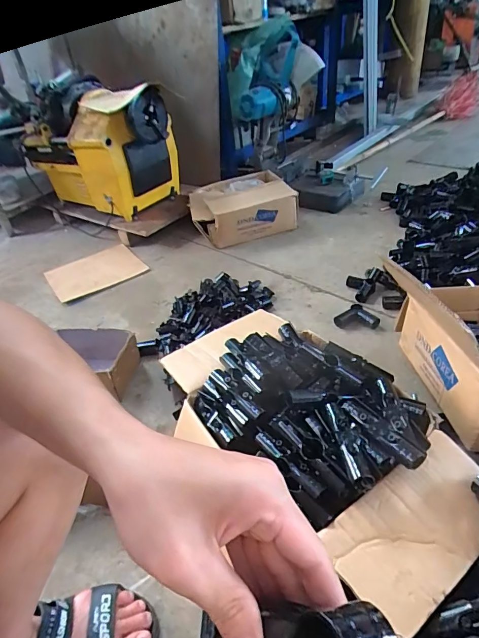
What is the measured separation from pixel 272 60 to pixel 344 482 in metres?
1.88

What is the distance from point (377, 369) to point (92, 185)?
1.34 m

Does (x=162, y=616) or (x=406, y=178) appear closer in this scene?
(x=162, y=616)

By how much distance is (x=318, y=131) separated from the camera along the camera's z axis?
2352 mm

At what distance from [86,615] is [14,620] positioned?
0.11 meters

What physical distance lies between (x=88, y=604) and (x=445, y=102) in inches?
109.47

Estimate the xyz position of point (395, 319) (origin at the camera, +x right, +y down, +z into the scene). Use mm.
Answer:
(400, 1, 1023)

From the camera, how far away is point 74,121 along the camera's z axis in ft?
4.83

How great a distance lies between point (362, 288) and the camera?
111.5cm

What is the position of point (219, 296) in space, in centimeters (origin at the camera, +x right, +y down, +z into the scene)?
(-5.7, -6.3, 113.5)

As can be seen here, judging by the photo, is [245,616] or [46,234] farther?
[46,234]

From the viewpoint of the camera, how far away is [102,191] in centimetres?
152.9

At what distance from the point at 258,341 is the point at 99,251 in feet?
3.39

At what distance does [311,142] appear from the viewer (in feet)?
8.32

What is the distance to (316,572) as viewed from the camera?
0.640ft

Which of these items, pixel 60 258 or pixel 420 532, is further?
pixel 60 258

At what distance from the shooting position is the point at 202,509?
0.20 m

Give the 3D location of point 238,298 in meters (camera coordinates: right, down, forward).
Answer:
(-0.002, -0.058, 1.126)

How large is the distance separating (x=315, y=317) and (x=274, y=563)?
89.7 centimetres

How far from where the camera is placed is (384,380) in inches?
26.62

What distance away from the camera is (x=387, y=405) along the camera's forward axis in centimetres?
63.0

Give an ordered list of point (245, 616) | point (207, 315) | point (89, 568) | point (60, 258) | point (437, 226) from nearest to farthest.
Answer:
point (245, 616)
point (89, 568)
point (207, 315)
point (437, 226)
point (60, 258)

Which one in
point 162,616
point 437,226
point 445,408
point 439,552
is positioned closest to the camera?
point 439,552
